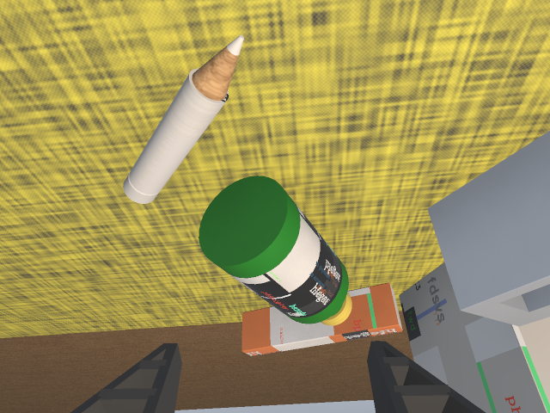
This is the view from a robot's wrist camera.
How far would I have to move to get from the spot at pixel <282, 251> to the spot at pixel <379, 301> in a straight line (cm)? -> ~16 cm.
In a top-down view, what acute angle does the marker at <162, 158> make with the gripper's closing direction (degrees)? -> ~55 deg.
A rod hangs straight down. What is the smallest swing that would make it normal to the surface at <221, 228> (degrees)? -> ~90 deg.
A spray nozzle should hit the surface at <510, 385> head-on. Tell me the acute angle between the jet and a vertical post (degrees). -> ~90 deg.
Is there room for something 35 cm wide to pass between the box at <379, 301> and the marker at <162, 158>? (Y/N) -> N.
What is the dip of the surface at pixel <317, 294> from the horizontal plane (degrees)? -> ~34 deg.
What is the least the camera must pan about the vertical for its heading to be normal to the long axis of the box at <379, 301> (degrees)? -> ~25 deg.
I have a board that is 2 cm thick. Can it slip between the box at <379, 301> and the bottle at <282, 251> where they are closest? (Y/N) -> Y.
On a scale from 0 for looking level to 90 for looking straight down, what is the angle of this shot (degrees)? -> ~36 deg.
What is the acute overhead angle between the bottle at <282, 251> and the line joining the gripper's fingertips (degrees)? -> ~63 deg.
